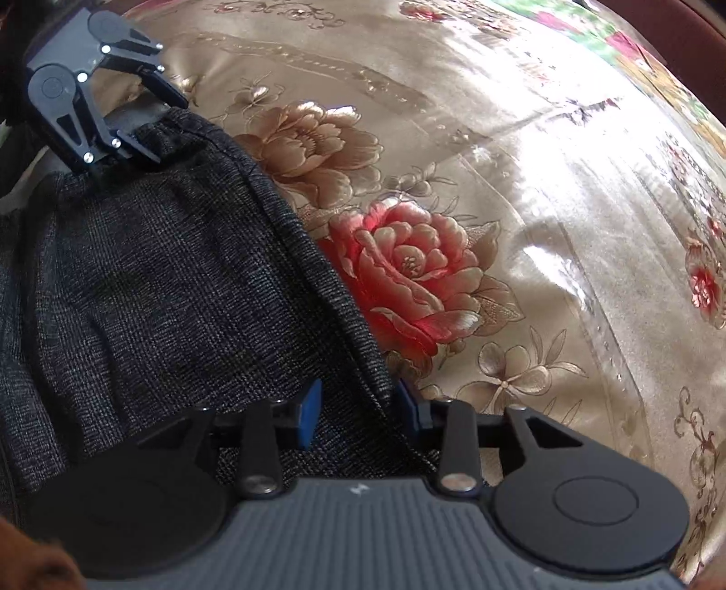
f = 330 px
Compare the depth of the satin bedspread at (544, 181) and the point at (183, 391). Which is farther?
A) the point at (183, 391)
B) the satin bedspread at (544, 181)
B
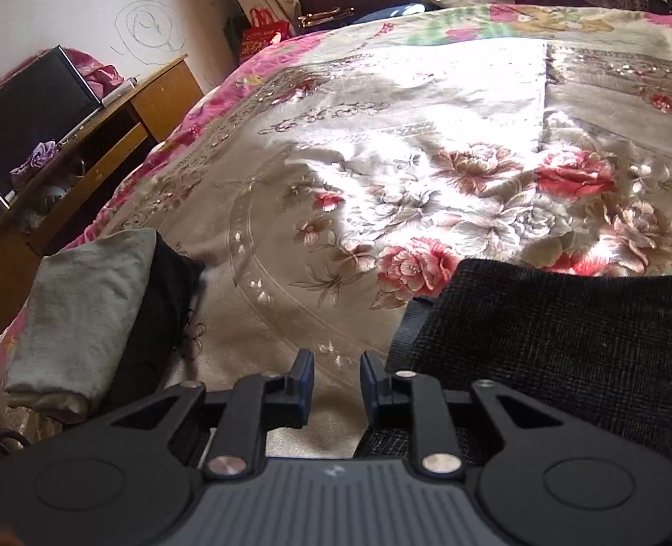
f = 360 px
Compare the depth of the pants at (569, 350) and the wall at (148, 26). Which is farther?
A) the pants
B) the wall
B
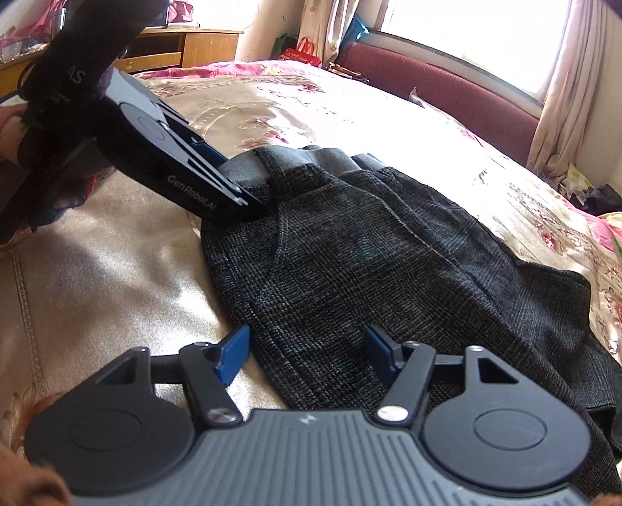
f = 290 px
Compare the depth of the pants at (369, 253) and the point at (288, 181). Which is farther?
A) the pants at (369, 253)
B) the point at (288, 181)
B
